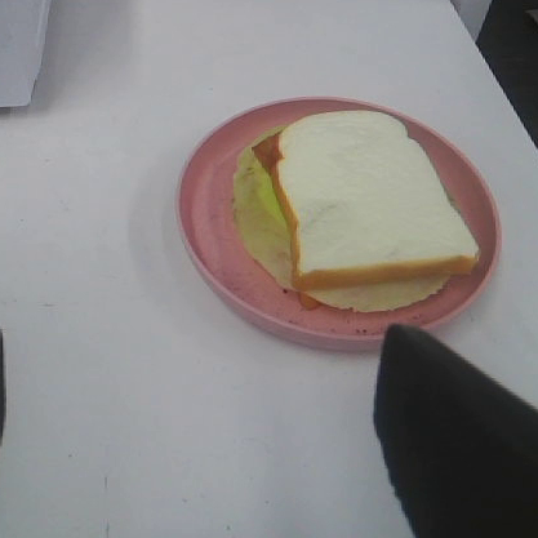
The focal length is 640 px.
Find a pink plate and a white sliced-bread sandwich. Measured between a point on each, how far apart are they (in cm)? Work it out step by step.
Pink plate: pixel (245, 287), depth ≈ 41.8 cm
White sliced-bread sandwich: pixel (370, 216), depth ≈ 39.9 cm
Gap in the image plane ≈ 8.9 cm
Depth gap = 41.8 - 39.9 = 1.9 cm
Straight-line distance = √(gap in the image plane² + depth gap²) = √(8.9² + 1.9²) = 9.1 cm
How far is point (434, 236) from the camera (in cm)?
39.0
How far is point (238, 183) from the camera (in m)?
0.460
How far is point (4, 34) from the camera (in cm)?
46.5
